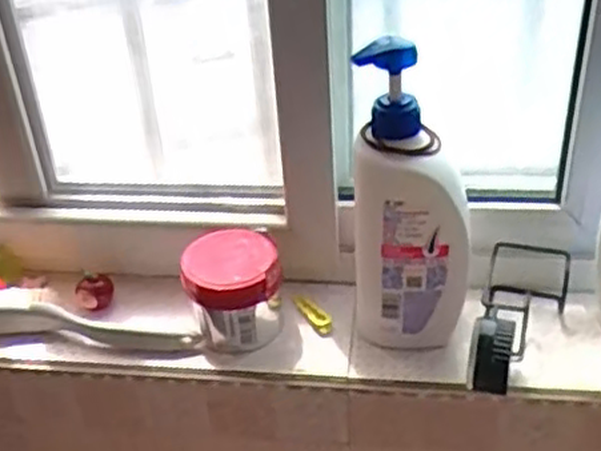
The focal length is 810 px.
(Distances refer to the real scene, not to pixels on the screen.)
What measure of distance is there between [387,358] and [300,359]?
71mm

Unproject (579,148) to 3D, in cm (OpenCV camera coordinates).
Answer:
(21.9, -6.0, 65.0)

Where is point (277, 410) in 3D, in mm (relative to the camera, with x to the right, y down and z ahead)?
(-19, 152, 671)

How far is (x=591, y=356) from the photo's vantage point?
2.146ft

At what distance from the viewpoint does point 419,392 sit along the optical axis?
2.115 feet

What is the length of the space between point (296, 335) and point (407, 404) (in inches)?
4.27

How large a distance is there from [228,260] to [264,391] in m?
0.11

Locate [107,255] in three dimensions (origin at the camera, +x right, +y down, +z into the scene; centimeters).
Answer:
(-17.9, 2.8, 74.4)

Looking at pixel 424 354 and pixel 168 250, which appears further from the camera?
pixel 168 250

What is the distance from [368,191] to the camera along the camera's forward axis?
602 mm

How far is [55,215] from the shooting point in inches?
28.63

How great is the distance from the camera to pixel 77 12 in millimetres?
1660

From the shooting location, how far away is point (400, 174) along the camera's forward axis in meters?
0.57

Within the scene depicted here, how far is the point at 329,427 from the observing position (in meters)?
0.68

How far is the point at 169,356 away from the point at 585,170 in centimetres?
36.8

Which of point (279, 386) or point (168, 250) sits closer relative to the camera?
point (279, 386)

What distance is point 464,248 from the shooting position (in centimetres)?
62.0

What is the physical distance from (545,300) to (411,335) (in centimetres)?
12.1

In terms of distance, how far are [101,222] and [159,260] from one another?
6.2 centimetres

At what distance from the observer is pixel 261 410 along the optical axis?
0.67m
